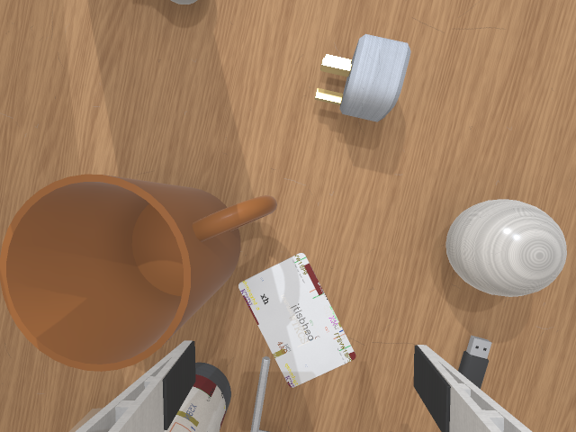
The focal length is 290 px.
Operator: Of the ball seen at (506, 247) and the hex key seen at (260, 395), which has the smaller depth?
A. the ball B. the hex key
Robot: A.
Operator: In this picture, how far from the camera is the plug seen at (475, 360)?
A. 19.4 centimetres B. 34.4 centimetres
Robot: A.
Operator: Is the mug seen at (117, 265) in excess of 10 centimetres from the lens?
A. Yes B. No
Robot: A.
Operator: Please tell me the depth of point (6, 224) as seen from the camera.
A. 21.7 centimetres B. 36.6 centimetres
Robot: A.
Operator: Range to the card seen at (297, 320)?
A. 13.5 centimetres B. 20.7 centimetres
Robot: B.
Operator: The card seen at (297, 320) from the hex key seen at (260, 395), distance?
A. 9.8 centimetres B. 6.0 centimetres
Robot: B.
